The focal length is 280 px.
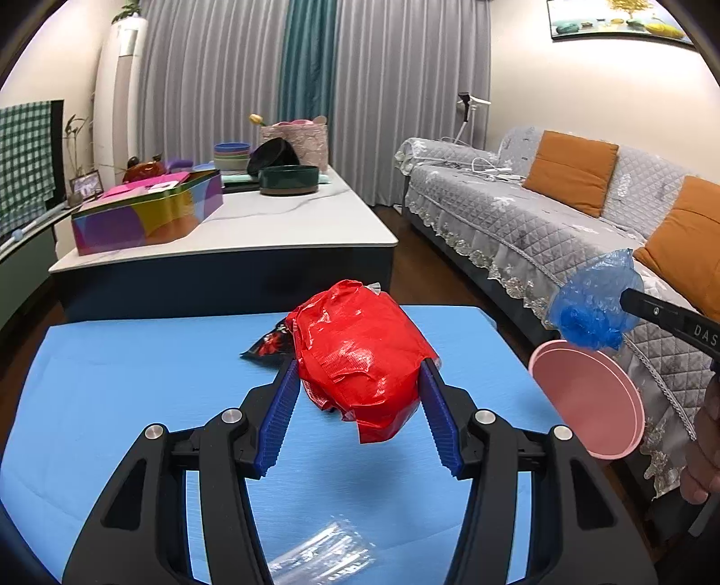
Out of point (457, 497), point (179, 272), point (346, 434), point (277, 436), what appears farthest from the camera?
point (179, 272)

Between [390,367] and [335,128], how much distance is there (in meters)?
2.12

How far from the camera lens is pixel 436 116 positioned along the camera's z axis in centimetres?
187.5

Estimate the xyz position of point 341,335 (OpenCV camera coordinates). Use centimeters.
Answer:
(-0.8, 1.8, 11.8)

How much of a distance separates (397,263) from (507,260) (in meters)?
0.57

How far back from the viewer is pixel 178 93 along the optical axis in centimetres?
133.4

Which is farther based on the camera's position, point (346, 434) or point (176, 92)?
point (176, 92)

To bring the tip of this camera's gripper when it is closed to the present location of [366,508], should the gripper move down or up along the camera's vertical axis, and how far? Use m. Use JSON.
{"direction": "down", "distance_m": 0.127}

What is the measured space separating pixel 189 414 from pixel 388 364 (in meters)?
0.22

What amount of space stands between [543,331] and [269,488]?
778 mm

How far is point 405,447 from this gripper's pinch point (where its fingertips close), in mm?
133

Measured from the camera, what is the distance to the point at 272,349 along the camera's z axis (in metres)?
0.28

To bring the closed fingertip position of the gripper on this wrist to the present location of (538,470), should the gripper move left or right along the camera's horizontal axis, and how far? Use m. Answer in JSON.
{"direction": "right", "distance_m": 0.054}

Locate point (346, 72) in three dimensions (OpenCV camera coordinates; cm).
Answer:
(-10.9, -164.6, 158.0)

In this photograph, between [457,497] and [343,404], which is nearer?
[343,404]

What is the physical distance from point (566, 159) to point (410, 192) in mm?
946

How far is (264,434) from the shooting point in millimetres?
71

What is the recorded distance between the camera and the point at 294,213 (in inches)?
17.28

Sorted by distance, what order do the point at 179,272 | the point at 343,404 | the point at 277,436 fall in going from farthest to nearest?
the point at 179,272 > the point at 343,404 > the point at 277,436

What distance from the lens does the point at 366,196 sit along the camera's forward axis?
2.15 m

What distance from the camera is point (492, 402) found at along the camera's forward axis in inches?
10.03

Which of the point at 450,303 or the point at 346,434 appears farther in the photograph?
the point at 450,303

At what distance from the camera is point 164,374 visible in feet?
0.81

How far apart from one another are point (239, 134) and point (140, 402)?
206.3 cm

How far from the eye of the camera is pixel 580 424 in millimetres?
373

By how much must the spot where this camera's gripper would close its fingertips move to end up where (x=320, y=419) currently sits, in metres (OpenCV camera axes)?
(-0.036, 0.079, 0.102)

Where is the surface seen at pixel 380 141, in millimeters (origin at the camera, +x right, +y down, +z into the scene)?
(151, -1176, 1919)
